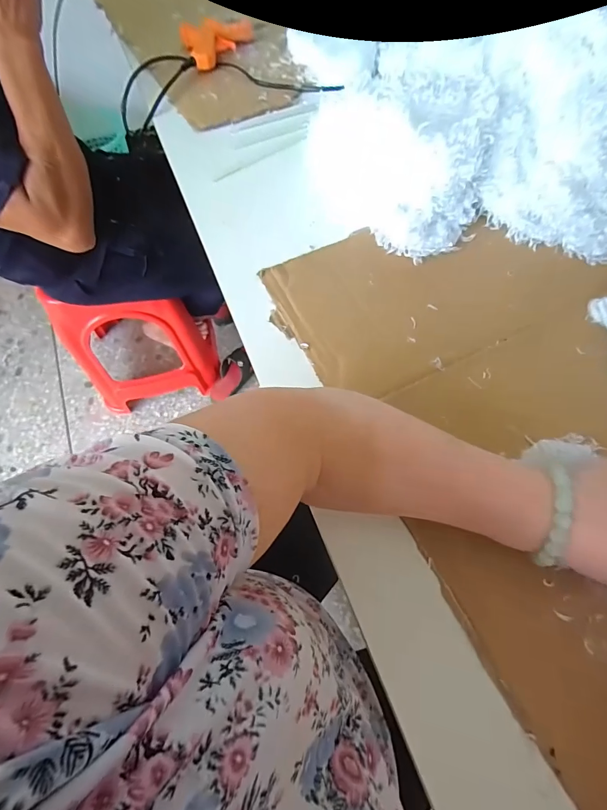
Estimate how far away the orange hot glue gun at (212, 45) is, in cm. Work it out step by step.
Endpoints: (180, 38), (253, 38)
Actual size ≈ 11.4 cm
Size in the image = 253 - 180 = 73 px
Focal length ≈ 380 px
Depth = focal length · actual size / size in the image = 380 · 11.4 / 73 = 59.3 cm
